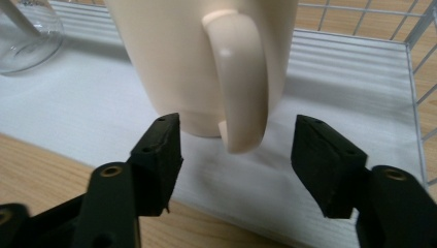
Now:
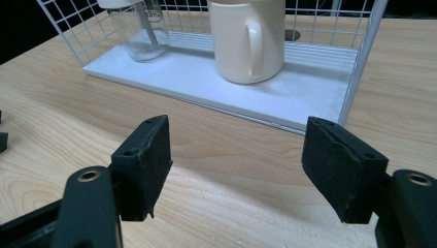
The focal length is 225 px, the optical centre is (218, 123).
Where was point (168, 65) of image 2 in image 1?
[61, 82]
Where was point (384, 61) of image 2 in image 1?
out of view
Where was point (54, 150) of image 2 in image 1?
out of view
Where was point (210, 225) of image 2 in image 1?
out of view
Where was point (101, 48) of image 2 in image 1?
out of view
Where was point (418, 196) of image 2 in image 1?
on the gripper
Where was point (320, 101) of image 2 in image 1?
hidden
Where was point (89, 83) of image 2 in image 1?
out of view
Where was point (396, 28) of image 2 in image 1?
out of view
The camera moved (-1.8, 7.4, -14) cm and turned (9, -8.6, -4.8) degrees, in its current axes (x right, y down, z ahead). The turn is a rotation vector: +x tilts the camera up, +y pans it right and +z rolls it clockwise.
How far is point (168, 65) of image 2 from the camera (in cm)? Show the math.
In image 1: (61, 82)
Lens distortion: small
Corrected for the turn = (61, 82) rotated by (-9, 8.6, 4.8) degrees = (111, 109)
Shift in x = 111 - 168 = -57 px
Pixels from centre = 111 - 218 = -107 px
Depth = (focal length * move right - pixels from centre * move ahead) / shift = (225 * (-1.8) - (-107) * (-14)) / (-57) = (-405 - 1498) / (-57) = -1903 / (-57) = 33.4 cm
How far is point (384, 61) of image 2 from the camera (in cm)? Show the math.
In image 1: out of view, so can't triangulate
Depth by eye: about 28.4 cm
